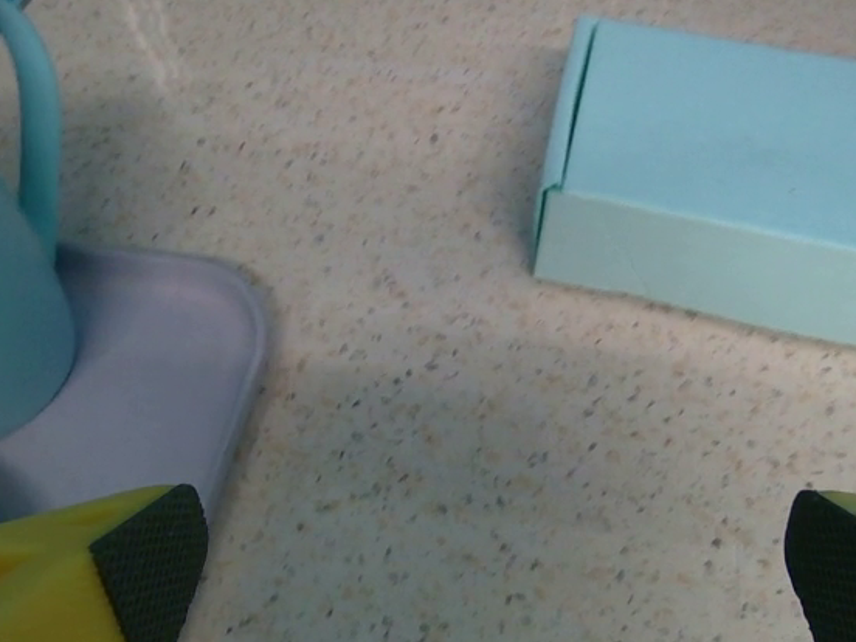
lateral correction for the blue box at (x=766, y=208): Right.
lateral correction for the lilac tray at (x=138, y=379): Left.
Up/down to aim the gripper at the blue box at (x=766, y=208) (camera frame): Up.
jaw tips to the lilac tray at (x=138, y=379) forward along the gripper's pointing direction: 8.5 centimeters.
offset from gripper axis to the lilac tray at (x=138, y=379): Left: 11.1 centimeters, down: 3.3 centimeters.
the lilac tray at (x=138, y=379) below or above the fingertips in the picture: Above.
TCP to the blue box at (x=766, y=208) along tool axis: 11.4 centimeters.
